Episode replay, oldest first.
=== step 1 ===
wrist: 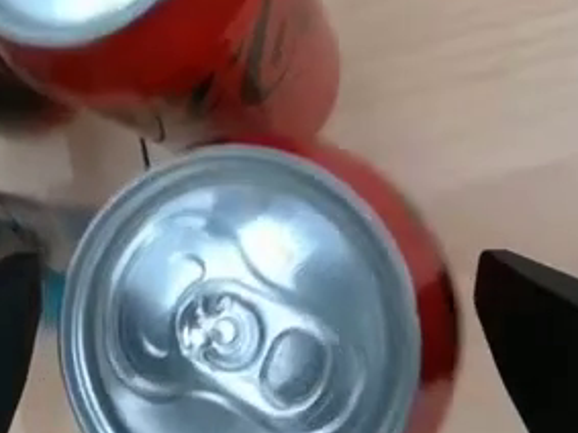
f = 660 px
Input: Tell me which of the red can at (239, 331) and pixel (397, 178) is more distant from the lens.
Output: pixel (397, 178)
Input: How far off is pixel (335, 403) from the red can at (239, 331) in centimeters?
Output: 1.6 centimetres
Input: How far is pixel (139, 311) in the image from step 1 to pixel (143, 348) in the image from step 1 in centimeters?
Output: 0.5 centimetres
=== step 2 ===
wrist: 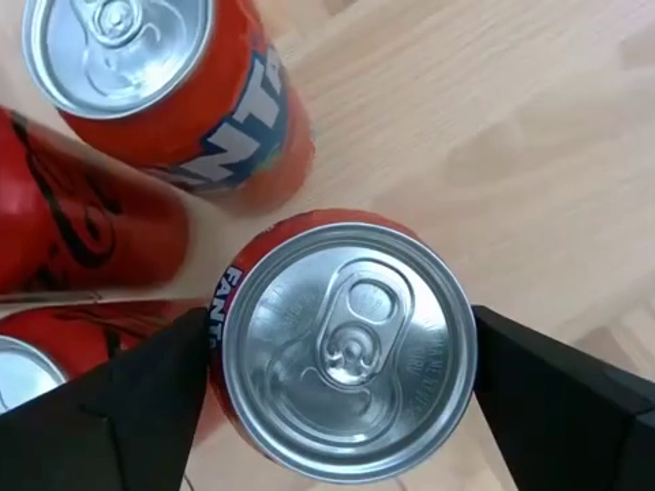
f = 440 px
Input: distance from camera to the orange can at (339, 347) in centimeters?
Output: 9.0 centimetres
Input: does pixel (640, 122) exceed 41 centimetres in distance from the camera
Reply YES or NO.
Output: NO
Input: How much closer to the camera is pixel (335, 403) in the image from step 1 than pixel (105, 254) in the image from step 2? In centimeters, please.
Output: 6.0 centimetres
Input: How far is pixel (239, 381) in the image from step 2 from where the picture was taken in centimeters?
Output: 8.8 centimetres
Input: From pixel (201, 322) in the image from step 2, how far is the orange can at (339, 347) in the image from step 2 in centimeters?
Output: 3.1 centimetres
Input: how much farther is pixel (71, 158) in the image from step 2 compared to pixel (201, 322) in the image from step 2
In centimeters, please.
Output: 4.1 centimetres
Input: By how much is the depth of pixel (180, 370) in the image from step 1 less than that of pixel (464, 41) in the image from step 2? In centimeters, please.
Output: 11.7 centimetres
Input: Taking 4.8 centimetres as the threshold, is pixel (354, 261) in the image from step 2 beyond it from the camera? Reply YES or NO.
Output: YES
